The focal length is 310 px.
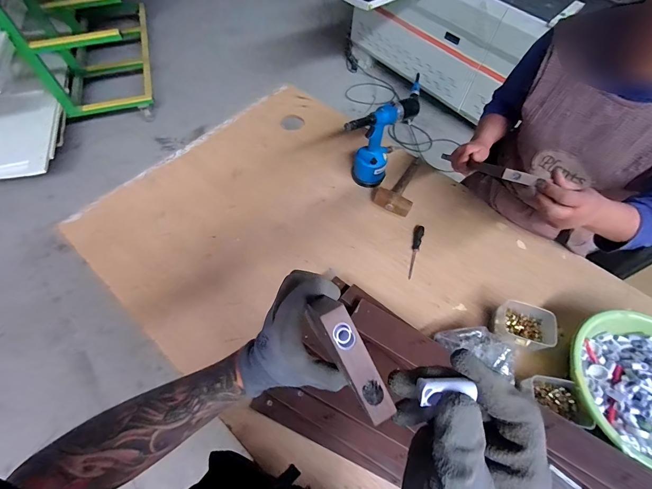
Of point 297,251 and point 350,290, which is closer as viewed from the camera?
point 350,290

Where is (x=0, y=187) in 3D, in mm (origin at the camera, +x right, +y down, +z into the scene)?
(-2062, -364, 1970)

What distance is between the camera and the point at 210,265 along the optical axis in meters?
0.903

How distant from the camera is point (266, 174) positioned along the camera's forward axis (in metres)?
1.093

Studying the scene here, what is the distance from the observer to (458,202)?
111.4cm

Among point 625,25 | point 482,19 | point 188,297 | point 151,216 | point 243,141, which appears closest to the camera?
point 625,25

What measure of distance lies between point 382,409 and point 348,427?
552 millimetres

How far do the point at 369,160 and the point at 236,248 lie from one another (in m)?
0.514

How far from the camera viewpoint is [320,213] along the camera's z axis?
1.029 meters

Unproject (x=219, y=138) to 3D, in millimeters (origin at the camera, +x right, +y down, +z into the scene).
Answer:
(-409, -405, 1192)

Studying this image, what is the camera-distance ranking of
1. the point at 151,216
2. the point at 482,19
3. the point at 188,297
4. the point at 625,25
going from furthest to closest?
the point at 482,19 > the point at 151,216 > the point at 188,297 > the point at 625,25

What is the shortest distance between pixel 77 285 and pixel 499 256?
6.591 feet

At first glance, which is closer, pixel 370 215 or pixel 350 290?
pixel 350 290

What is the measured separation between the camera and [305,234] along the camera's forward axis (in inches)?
38.88

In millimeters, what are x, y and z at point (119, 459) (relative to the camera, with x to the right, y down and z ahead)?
(-207, 216, 313)

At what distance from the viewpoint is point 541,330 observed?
81.8 cm

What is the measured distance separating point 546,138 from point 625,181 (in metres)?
0.182

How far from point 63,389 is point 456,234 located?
1870mm

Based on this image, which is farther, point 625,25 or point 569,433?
point 569,433

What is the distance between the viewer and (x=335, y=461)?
707 mm

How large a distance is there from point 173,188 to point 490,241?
3.499 feet

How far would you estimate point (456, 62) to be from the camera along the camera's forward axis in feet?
6.972

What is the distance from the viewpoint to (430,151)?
2352mm
